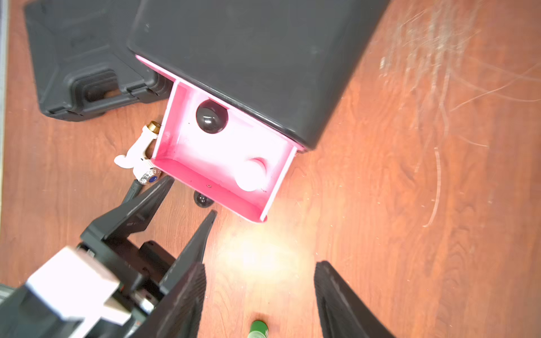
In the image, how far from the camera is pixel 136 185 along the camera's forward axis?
0.354 metres

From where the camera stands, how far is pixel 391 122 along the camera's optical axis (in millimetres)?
296

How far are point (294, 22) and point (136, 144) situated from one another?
326mm

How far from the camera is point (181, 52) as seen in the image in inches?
6.10

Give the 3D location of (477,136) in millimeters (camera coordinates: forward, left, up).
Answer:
(278, -316, 41)

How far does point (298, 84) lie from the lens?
140 mm

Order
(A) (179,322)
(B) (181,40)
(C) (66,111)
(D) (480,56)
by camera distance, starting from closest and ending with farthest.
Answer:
(A) (179,322) → (B) (181,40) → (D) (480,56) → (C) (66,111)

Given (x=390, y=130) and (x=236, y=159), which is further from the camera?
(x=390, y=130)

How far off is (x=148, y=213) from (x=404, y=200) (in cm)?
35.9

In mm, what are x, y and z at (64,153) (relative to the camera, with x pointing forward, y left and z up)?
(389, 409, 25)

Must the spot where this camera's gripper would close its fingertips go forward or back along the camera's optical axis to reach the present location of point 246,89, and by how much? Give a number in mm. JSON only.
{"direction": "forward", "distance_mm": 50}

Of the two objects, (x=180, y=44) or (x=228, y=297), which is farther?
(x=228, y=297)

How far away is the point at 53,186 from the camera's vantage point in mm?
396

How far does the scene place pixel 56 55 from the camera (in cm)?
31.3

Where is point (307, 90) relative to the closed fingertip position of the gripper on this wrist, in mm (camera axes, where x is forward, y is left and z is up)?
(45, -32, 103)

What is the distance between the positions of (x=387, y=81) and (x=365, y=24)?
7.54 inches

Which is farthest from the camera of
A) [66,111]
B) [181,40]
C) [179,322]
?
[66,111]

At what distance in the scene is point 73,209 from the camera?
38.9 centimetres

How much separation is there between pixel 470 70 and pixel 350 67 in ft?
0.909

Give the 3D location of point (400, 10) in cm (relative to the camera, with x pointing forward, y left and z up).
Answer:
(28.9, -21.1, 22.2)

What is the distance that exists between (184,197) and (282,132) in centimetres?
27.8

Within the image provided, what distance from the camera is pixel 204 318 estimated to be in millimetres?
357

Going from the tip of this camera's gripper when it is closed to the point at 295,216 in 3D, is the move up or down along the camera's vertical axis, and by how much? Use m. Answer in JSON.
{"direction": "down", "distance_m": 0.030}

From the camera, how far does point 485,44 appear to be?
0.898 ft

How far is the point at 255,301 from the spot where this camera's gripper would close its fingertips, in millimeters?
302

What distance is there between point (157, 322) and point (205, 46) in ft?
0.537

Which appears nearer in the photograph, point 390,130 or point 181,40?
point 181,40
